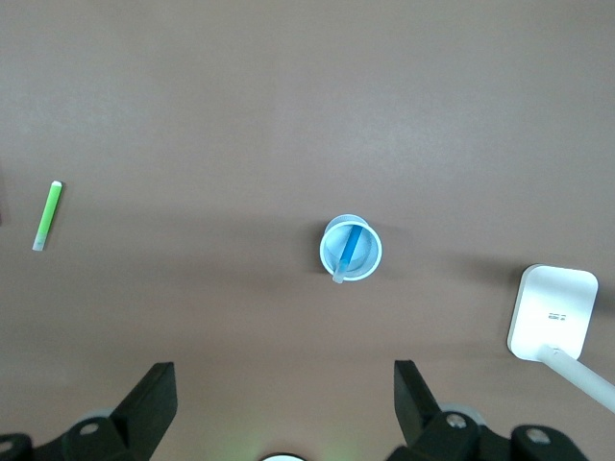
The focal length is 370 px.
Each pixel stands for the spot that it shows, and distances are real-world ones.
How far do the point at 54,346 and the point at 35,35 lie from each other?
0.553m

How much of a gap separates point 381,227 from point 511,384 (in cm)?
37.6

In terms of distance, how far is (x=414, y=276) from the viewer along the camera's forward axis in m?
0.645

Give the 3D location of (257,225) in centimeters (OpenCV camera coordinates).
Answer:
(-9.1, -1.2, 64.5)

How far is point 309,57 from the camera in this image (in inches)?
23.58

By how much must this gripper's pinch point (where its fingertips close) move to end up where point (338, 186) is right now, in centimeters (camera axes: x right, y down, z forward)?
(6.0, -13.6, 46.5)

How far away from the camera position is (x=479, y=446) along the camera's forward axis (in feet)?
0.319

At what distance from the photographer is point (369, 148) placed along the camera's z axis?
0.616 m

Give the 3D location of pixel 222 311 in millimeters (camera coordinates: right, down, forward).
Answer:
(-158, 144, 672)

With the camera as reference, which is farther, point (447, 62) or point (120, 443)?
point (447, 62)

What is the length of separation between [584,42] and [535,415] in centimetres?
63.8

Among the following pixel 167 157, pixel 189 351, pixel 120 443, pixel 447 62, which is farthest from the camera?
pixel 189 351

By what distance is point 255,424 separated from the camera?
704mm

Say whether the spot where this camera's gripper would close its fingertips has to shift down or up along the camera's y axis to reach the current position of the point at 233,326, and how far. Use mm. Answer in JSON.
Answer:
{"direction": "down", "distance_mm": 111}

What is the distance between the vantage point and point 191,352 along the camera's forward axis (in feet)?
2.256

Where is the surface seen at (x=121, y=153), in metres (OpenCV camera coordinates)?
(-0.325, -0.136, 0.638)

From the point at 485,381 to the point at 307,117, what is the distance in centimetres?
56.4

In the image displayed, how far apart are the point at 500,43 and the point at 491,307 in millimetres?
435

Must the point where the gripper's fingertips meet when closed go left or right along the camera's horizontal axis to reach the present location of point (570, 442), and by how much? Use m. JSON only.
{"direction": "right", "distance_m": 0.077}

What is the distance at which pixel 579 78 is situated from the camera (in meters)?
0.583

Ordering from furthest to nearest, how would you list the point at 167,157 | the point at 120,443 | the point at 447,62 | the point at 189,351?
the point at 189,351 > the point at 167,157 > the point at 447,62 > the point at 120,443

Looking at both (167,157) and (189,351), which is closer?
(167,157)

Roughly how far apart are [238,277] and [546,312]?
1.748ft

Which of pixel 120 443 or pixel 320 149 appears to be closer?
pixel 120 443

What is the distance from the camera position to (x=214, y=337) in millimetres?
681

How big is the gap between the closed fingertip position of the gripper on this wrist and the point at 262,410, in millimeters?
607

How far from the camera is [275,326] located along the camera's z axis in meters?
0.672
